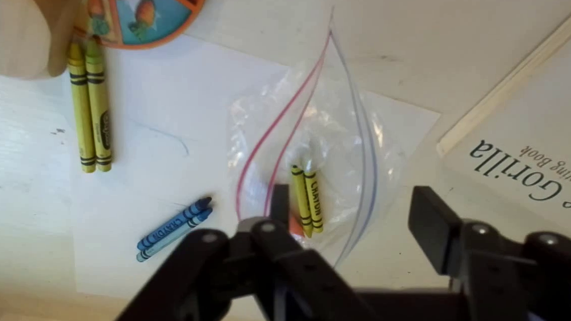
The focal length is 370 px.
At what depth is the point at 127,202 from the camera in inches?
10.69

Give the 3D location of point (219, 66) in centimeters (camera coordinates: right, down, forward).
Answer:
(-3.6, -5.2, 20.3)

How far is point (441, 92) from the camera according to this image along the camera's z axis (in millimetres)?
214

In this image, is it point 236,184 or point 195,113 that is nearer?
point 195,113

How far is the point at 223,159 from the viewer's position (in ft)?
0.81

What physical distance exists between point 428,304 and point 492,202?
0.702 ft

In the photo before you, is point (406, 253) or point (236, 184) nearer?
point (236, 184)

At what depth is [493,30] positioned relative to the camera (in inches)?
7.51

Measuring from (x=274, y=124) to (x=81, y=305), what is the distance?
289mm

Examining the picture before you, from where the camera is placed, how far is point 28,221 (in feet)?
0.94

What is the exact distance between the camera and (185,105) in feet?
0.72

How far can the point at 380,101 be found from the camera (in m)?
0.22

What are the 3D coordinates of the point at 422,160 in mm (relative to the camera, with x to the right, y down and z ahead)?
(91, 0, 246)

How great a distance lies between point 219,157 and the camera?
24.4 centimetres

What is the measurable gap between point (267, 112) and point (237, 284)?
127 mm

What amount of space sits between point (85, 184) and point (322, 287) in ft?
0.75

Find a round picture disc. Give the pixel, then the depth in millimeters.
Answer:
[157,15], 182 millimeters

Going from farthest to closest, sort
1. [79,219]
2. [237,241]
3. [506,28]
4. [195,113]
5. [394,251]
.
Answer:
1. [394,251]
2. [79,219]
3. [195,113]
4. [506,28]
5. [237,241]
